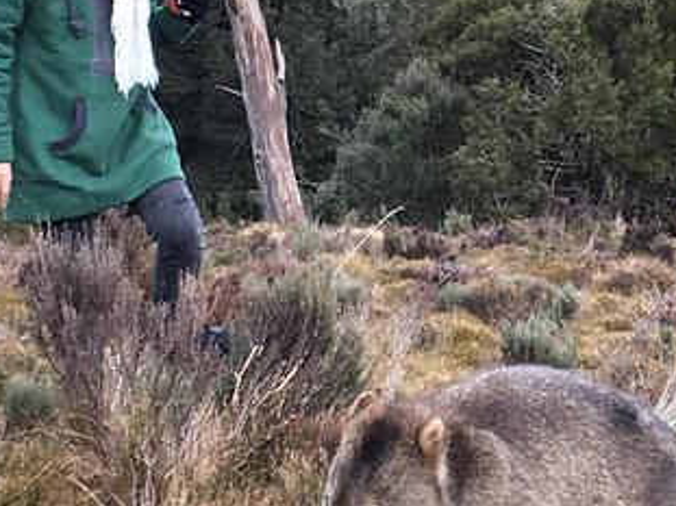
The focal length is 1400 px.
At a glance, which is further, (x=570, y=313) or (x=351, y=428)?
(x=570, y=313)

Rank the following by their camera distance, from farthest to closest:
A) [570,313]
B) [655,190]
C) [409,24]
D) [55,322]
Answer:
[409,24], [655,190], [570,313], [55,322]

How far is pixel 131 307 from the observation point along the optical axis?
4.68 metres

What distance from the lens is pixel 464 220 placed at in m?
18.8

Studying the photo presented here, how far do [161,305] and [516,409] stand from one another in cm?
133

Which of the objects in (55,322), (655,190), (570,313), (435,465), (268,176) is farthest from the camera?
(655,190)

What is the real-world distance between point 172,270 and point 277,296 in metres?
0.43

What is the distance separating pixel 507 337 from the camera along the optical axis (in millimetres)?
7568

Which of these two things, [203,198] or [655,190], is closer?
[655,190]

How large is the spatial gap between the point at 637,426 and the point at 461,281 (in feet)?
22.3

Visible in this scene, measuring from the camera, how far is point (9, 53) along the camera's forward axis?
5015mm

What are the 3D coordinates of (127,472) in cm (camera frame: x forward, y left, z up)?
(413, 60, -63)

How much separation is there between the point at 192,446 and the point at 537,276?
27.5ft

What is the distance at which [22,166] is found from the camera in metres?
5.15

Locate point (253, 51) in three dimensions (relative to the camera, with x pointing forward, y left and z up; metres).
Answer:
(20.90, 1.25, 3.00)

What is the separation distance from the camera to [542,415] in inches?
161

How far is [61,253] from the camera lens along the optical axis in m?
5.00

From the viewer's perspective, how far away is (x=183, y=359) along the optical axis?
4.53m

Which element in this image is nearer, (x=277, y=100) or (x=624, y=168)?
(x=277, y=100)

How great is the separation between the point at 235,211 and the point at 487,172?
1375 cm

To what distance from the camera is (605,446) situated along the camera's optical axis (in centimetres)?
409

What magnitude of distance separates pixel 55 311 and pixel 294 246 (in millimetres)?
8705

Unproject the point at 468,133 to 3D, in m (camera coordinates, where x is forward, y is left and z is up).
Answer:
(27.30, -2.55, 2.34)
